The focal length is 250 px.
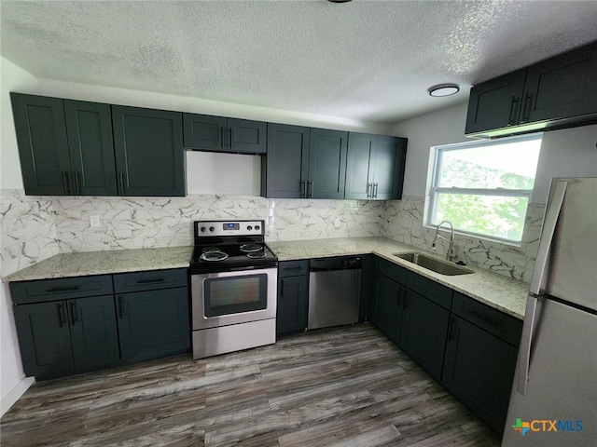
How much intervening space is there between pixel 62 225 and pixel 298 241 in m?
2.36

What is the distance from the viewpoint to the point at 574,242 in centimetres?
114

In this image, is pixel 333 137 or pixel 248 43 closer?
pixel 248 43

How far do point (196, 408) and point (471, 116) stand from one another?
3083 mm

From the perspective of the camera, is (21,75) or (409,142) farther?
(409,142)

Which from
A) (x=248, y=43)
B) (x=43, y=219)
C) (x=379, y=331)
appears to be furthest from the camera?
(x=379, y=331)

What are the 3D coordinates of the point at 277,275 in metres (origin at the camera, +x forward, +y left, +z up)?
(2.43, 0.21, -0.51)

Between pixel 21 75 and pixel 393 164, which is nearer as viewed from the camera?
pixel 21 75

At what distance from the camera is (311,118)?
2980 millimetres

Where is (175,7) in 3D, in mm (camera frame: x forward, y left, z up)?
(1208, 600, 1055)

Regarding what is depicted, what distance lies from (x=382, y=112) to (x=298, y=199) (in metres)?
1.38

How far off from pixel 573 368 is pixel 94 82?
3.75m

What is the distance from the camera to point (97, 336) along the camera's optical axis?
2008mm

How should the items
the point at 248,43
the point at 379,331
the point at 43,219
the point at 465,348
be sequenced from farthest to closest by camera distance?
the point at 379,331 → the point at 43,219 → the point at 465,348 → the point at 248,43

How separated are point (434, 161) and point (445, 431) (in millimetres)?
2489

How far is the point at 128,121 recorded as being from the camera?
214 centimetres

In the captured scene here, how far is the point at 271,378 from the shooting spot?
2.09 meters

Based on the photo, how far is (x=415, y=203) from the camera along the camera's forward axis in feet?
9.91

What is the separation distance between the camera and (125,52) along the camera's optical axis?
164 cm

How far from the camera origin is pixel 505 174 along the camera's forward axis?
2.17m

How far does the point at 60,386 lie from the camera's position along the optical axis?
76.5 inches

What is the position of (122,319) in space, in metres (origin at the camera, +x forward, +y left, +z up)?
(2.06, 1.47, -0.81)

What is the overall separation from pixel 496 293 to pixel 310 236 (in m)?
1.95
